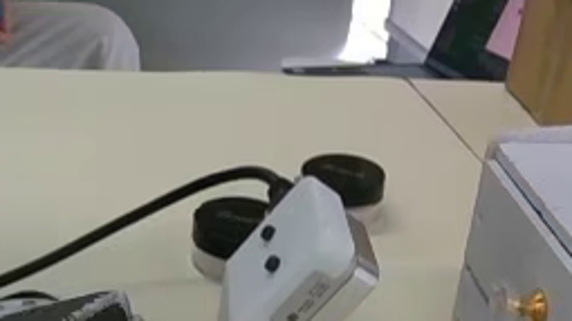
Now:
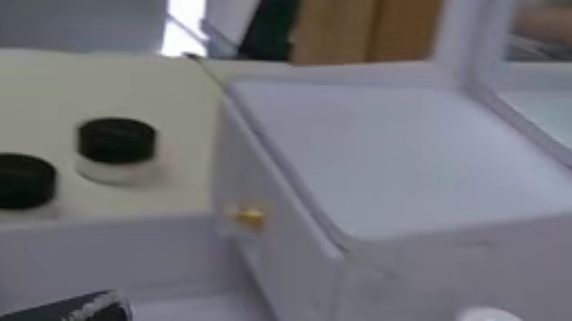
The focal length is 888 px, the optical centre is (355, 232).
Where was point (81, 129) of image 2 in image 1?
[304, 166]
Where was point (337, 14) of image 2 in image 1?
[564, 36]
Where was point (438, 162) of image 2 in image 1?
out of view
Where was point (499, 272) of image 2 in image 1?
out of view
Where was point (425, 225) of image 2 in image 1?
out of view
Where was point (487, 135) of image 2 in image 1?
out of view
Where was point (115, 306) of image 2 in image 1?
on the gripper
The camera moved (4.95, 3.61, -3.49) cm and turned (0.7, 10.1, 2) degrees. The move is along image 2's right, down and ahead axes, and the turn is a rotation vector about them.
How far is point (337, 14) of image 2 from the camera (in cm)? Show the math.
Match in image 1: (564, 36)
Lens distortion: small
Without the rotation = (564, 36) rotated by (-0.7, -10.1, -2) degrees = (397, 48)
Parallax in x = 397 - 337 = 60 px
Pixels from centre = 397 - 355 = 42 px
Depth = (focal length × move right - pixels from centre × move ahead) / parallax = (888 × 4.95 - 42 × (-3.49)) / 60 = (4395.6 - (-146.58)) / 60 = 4542.18 / 60 = 75.7 cm
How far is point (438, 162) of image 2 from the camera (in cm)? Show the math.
Match in image 1: out of view, so can't triangulate
Estimated depth ≈ 35.4 cm
